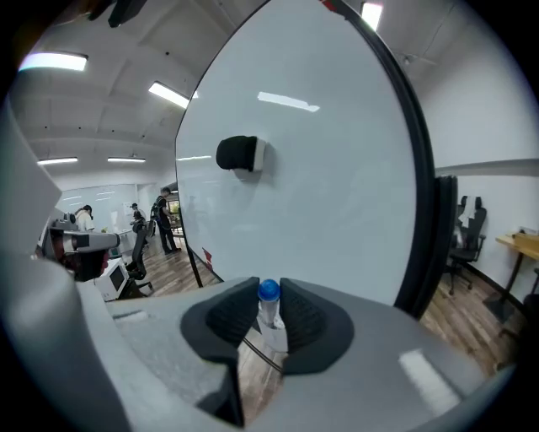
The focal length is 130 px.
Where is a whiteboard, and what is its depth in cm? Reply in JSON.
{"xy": [328, 177], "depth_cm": 14.1}
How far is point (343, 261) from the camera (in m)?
0.145
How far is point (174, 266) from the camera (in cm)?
226.1
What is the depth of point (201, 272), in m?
2.156
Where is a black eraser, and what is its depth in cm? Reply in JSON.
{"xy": [239, 155], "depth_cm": 19.0}
